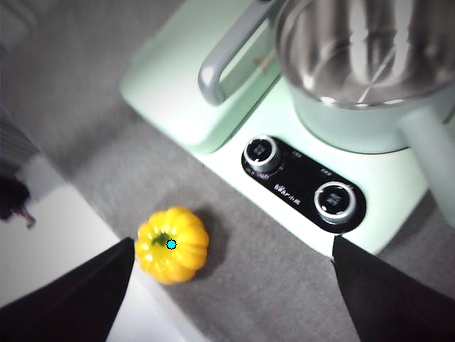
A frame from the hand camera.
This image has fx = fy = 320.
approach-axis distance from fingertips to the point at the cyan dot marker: 18.0 centimeters.
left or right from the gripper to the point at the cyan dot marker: Left.
